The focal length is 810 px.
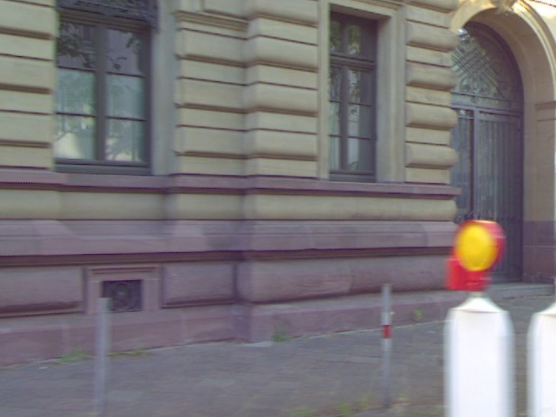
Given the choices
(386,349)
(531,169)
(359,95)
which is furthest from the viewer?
(531,169)

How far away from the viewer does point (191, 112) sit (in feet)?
31.0

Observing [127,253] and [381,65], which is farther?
[381,65]

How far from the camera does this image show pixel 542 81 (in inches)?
563

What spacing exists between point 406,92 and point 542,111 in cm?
466

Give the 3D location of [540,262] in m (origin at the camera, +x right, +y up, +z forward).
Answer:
(4.82, -0.95, 14.33)

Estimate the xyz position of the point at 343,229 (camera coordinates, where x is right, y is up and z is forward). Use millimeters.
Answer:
(834, -245, 10006)

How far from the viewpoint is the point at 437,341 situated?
9064 mm

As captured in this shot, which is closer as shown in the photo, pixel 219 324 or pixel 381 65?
pixel 219 324

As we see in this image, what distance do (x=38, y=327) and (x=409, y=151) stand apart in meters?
5.20

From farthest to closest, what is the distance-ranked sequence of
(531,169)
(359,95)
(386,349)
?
(531,169), (359,95), (386,349)

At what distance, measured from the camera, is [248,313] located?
30.6 ft

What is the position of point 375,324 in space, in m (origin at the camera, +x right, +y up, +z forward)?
(1.24, -1.42, 10.10)

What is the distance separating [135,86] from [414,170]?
379 centimetres

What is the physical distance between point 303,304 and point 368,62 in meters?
3.38

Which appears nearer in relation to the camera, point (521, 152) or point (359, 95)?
point (359, 95)

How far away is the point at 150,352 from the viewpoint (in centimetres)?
855

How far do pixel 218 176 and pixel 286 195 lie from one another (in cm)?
82

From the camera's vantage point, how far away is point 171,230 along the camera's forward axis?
361 inches

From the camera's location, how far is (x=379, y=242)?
1026cm

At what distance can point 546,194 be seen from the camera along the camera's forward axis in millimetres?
14235

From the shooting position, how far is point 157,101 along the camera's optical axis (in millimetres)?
9640

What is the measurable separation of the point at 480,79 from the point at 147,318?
7.85 meters
